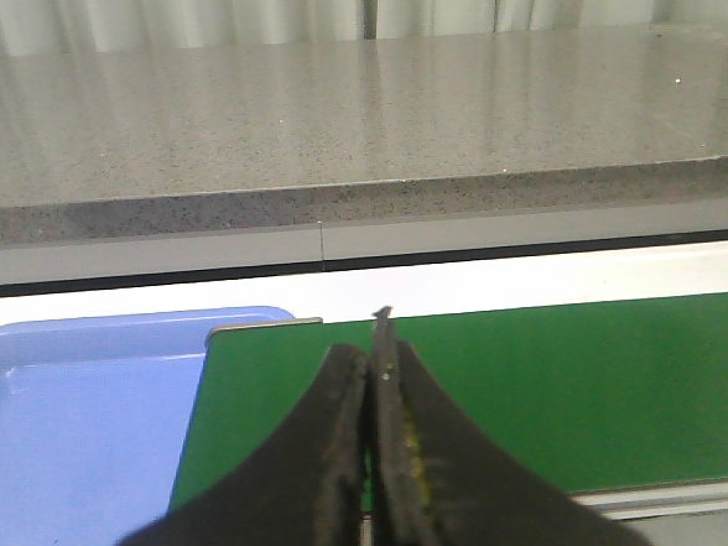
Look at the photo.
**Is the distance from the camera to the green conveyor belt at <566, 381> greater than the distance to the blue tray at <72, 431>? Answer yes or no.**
No

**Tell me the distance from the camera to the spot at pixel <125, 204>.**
54.9 cm

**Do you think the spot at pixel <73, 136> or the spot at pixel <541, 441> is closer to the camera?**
The spot at pixel <541, 441>

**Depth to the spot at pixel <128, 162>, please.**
61.6 cm

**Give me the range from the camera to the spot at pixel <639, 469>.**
31.5 cm

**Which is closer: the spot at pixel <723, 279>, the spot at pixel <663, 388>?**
The spot at pixel <663, 388>

